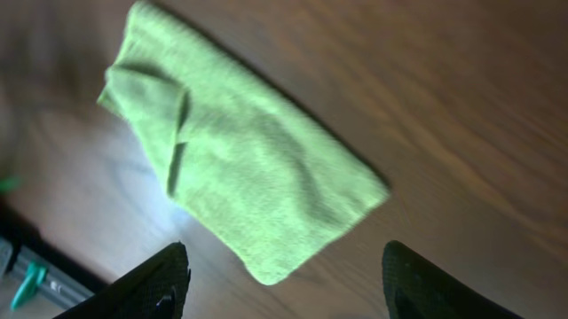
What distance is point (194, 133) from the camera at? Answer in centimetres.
31.3
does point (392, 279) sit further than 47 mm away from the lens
Yes.
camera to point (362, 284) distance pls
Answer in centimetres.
33.6
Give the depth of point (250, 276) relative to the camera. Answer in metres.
0.357
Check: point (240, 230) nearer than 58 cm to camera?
Yes.
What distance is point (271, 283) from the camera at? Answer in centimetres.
35.3
